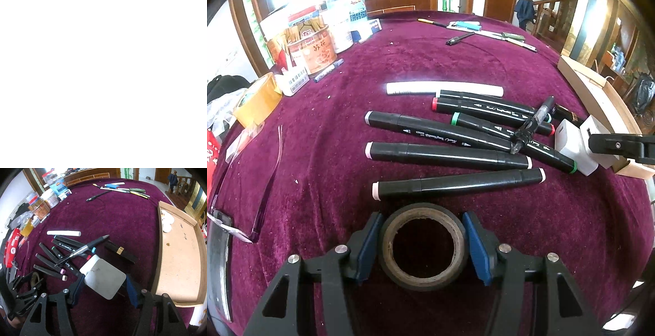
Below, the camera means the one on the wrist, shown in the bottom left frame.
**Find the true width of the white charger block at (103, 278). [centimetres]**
Approximately 4.5 centimeters

